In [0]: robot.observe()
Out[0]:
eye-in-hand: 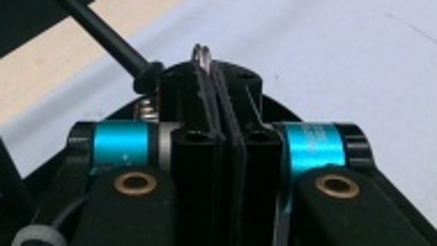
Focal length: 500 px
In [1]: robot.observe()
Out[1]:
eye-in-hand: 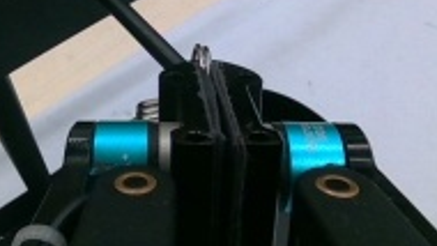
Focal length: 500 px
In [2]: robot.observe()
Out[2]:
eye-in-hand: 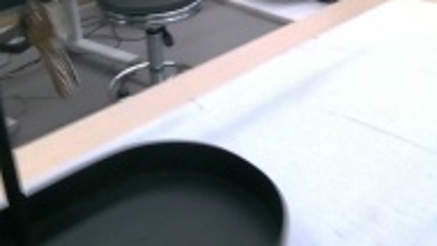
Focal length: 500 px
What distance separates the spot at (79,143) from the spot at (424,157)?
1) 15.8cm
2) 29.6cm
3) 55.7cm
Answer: 2
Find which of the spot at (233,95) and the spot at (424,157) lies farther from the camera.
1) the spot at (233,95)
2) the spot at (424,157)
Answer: 1
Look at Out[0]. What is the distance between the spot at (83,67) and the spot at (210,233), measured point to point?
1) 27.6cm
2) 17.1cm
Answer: 1
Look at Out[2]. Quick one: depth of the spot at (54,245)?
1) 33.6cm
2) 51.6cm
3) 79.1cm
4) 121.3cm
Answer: 1
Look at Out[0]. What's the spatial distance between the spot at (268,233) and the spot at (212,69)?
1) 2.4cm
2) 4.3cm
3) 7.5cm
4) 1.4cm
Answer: 2
